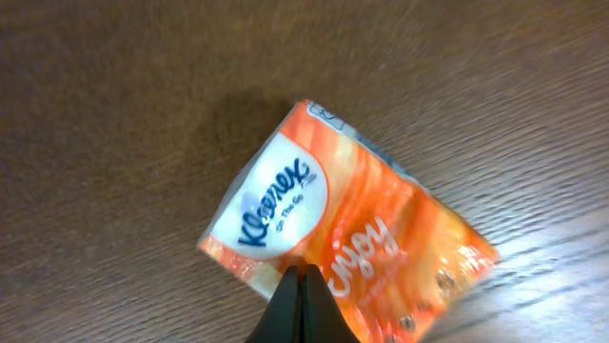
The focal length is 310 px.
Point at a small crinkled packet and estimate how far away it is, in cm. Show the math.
Position in the image: (324, 206)
Edge pixels: (247, 165), (434, 318)
Apparent span = sqrt((434 - 247)**2 + (318 - 165)**2) = 242 px
True span ~ 7.7 cm
Distance = focal length * true span / apparent span = 310 * 7.7 / 242 = 9.9 cm
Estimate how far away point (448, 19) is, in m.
0.114
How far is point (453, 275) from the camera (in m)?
0.098
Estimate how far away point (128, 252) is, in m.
0.112
